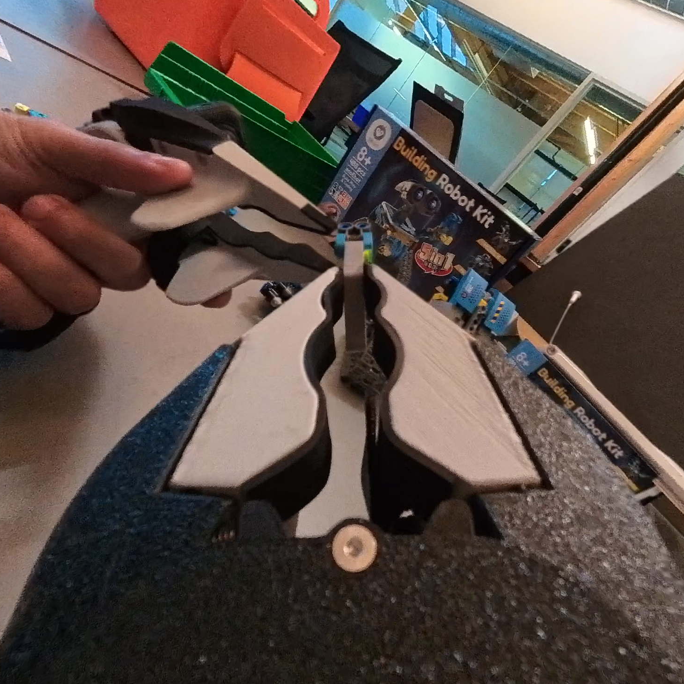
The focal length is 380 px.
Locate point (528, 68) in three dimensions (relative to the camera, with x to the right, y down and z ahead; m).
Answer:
(1.993, -2.925, 3.643)

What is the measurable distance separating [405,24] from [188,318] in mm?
5951

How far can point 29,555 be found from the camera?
0.161m

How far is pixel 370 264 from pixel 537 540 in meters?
0.100

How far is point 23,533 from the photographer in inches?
6.47

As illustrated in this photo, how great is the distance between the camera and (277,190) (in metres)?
0.156

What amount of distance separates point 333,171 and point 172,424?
0.623 m

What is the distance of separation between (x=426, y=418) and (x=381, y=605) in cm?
3.4

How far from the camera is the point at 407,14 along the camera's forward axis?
4.487 metres

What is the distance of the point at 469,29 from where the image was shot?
13.130ft

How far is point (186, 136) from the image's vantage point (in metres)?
0.165

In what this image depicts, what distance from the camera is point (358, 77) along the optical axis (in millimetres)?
1211

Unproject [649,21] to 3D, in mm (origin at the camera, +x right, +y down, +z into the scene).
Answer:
(2620, -2731, 2820)

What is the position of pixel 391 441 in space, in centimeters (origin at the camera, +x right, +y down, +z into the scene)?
(1.0, 1.8, 7.3)

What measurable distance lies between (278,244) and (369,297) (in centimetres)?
8.4

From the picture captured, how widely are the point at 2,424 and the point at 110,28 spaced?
917mm

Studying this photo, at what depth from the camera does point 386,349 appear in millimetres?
103

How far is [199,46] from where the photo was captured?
0.597m
